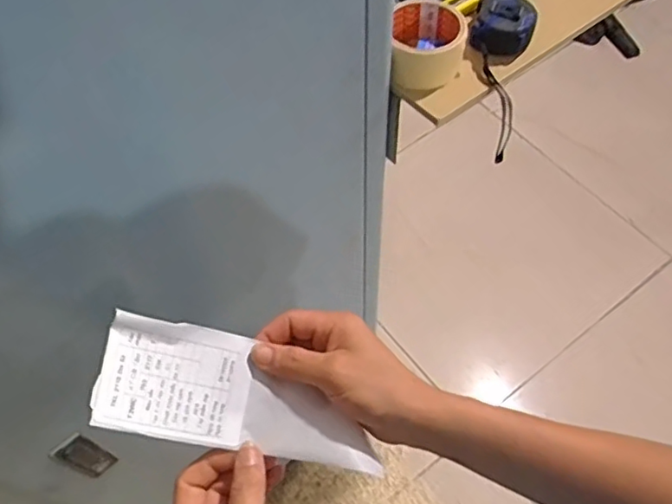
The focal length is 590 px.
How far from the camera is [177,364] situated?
0.421 meters

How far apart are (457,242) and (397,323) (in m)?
0.315

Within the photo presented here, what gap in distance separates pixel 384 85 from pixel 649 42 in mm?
2061

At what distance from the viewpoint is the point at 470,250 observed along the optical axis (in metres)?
1.769

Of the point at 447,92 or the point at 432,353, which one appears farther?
the point at 432,353

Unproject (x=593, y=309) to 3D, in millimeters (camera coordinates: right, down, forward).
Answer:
(761, 170, 1748)

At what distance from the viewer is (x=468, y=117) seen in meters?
1.744

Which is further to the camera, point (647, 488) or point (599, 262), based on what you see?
point (599, 262)

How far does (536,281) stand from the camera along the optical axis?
5.785 ft

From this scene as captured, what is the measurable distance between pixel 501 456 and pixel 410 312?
127.3 cm

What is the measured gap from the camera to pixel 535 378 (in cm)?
170.5

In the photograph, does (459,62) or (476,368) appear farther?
(476,368)

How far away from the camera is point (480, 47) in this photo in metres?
0.648

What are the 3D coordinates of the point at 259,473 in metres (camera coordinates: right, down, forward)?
(-0.053, 0.154, 0.412)

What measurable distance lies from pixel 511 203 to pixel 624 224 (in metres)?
0.361

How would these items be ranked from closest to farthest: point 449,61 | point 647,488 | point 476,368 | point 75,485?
1. point 647,488
2. point 449,61
3. point 75,485
4. point 476,368

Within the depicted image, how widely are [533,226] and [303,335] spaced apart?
1479 mm

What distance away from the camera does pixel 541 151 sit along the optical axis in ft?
6.657

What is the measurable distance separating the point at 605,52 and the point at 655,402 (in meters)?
1.332

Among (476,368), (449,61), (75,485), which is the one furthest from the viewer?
(476,368)

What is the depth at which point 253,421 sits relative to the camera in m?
0.435

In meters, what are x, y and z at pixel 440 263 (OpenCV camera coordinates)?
(0.307, 0.034, 1.741)

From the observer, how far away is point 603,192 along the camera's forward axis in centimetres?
185.3
